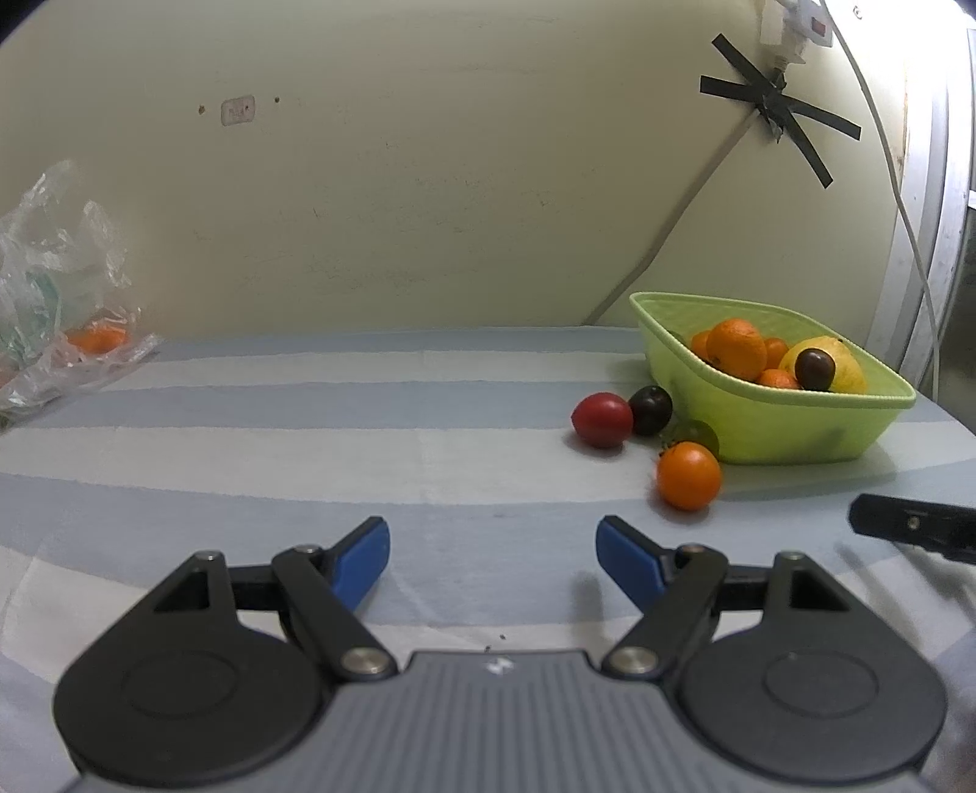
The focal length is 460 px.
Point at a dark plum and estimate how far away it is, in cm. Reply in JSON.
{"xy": [650, 409], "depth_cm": 24.5}
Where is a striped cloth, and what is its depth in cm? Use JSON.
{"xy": [305, 452], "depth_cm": 23.3}
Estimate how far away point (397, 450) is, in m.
0.24
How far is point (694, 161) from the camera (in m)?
0.36
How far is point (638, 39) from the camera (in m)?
0.29
